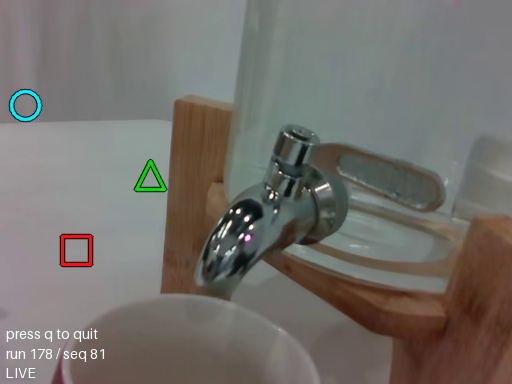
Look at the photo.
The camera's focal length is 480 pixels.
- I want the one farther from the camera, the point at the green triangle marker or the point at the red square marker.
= point at the green triangle marker
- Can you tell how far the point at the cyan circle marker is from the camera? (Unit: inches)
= 43.3
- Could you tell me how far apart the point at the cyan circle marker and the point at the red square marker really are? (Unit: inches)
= 33.7
